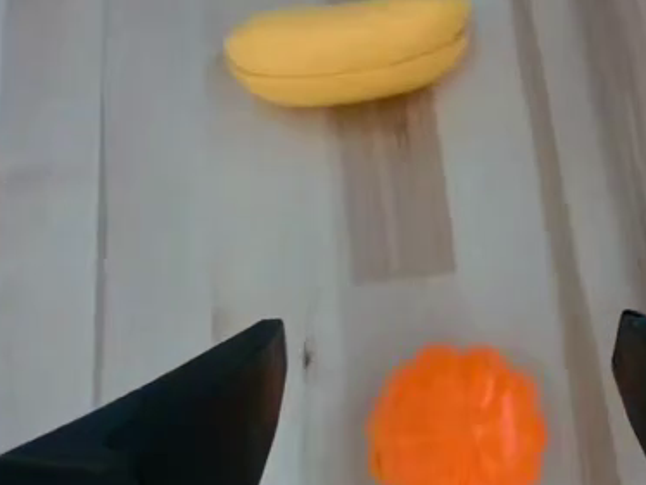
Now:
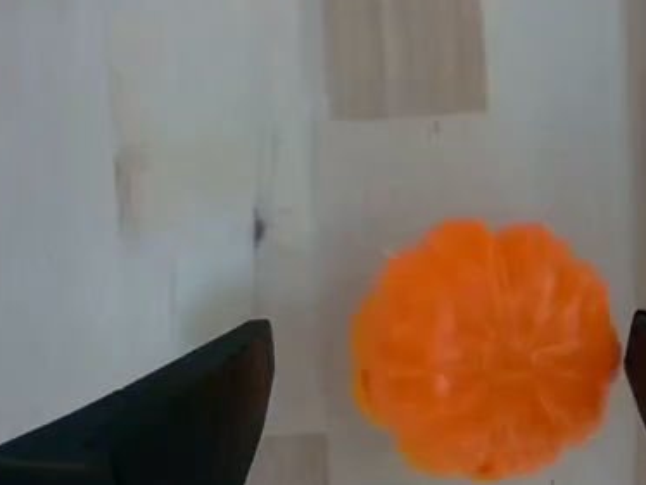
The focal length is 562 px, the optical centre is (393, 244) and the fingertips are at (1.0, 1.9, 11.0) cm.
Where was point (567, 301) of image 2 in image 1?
[499, 392]
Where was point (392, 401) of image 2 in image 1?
[394, 466]
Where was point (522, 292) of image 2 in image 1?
[471, 388]
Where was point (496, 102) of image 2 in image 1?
[462, 265]
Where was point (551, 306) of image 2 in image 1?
[490, 395]
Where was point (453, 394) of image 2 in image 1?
[432, 456]
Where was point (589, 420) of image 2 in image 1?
[529, 477]
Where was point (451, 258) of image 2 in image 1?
[427, 369]
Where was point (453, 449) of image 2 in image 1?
out of view
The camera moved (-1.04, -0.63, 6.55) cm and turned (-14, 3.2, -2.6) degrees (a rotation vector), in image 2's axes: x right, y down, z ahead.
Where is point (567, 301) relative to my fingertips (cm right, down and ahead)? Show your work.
Same point in image 1: (499, 392)
Lens distortion: small
Without the rotation = (499, 392) rotated by (14, -3.2, 2.6) degrees = (460, 254)
Shift in x = 460 − 567 = -107 px
Pixels from centre = 460 − 393 = 67 px
Depth = (focal length × move right − pixels from centre × move ahead) / shift = (562 × (-1.04) − 67 × 6.55) / (-107) = (-584.48 − 438.85) / (-107) = -1023.33 / (-107) = 9.6 cm
Right of the camera = (x − centre x) × depth / focal length = (567 − 393) × 9.6 / 562 = 3.0 cm
Down from the camera = (y − centre y) × depth / focal length = (301 − 244) × 9.6 / 562 = 1.0 cm
Offset = (right, down, depth) − fingertips = (3.0, 1.0, 9.6) − (1.0, 1.9, 11.0) = (2.0, -0.9, -1.4) cm
Would closing now pinch that exact spot? maybe
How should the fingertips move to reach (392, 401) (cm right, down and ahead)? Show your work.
Same point in image 1: (394, 466)
Lens distortion: small
Without the rotation = (394, 466) rotated by (14, -3.2, 2.6) degrees = (357, 318)
Shift in y = 318 − 401 = -83 px
Pixels from centre = 318 − 244 = 74 px
Depth = (focal length × move down − pixels from centre × move ahead) / shift = (562 × (-0.63) − 74 × 6.55) / (-83) = (-354.06 − 484.7) / (-83) = -838.76 / (-83) = 10.1 cm
Right of the camera = (x − centre x) × depth / focal length = (392 − 393) × 10.1 / 562 = 0.0 cm
Down from the camera = (y − centre y) × depth / focal length = (401 − 244) × 10.1 / 562 = 2.8 cm
Offset = (right, down, depth) − fingertips = (0.0, 2.8, 10.1) − (1.0, 1.9, 11.0) = (-1.0, 0.9, -0.9) cm
Would closing now pinch that exact spot? yes
